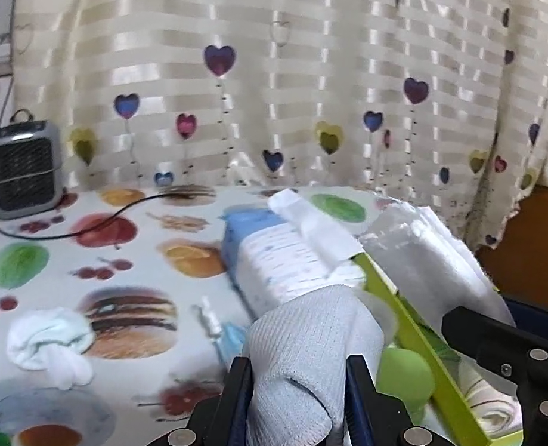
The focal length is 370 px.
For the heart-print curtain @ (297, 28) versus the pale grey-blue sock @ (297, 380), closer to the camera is the pale grey-blue sock.
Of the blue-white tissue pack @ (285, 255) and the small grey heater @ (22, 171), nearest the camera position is the blue-white tissue pack.
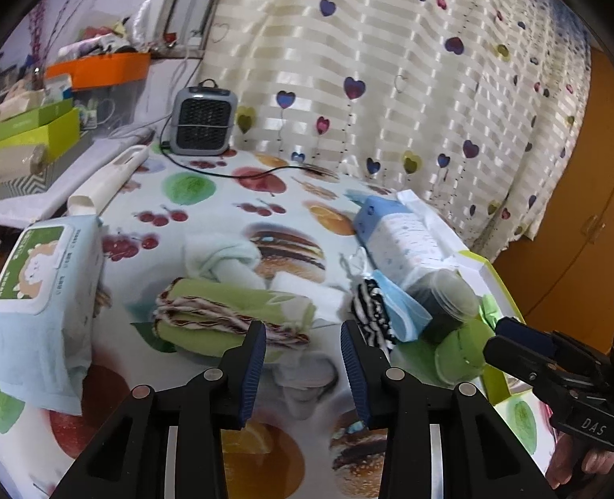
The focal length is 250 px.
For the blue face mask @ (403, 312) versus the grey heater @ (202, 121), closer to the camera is the blue face mask.
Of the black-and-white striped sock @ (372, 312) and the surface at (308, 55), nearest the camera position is the black-and-white striped sock @ (372, 312).
